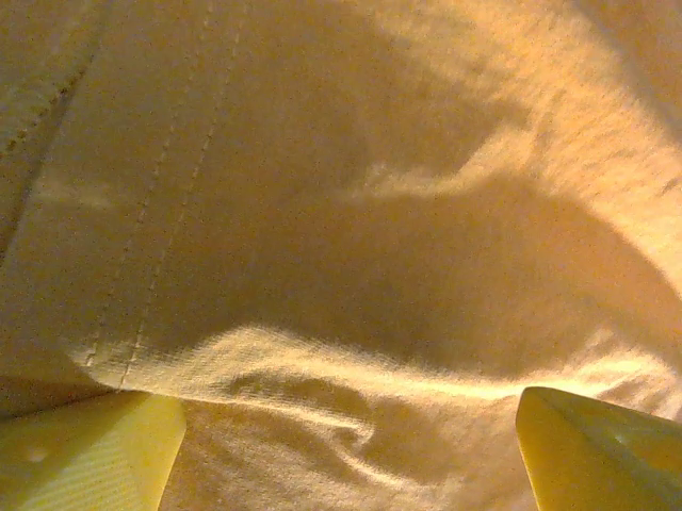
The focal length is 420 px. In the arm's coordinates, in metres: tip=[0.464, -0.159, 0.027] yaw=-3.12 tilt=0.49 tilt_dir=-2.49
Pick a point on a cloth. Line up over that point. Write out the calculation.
Cloth: pixel (337, 224)
Going straight down, the gripper lands at: (330, 386)
Offset right in the image ≈ 0.003 m
Offset up in the image ≈ 0.040 m
Image right, in the arm's axes = (cos(yaw), sin(yaw)) = (cos(-3.12), sin(-3.12)) = (-1.000, -0.022)
Image up, in the arm's axes = (-sin(yaw), cos(yaw)) = (0.022, -1.000)
Move = offset right × image right + offset up × image up = 0.003 × (-1.000, -0.022) + 0.040 × (0.022, -1.000) = (-0.002, -0.040) m
Goal = tip + move = (0.464, -0.159) + (-0.002, -0.040) = (0.462, -0.199) m
Length of the move = √((-0.002)² + (-0.040)²) = 0.040 m
Lined up already (within 0.02 m)? 0.040 ≥ 0.02, so no
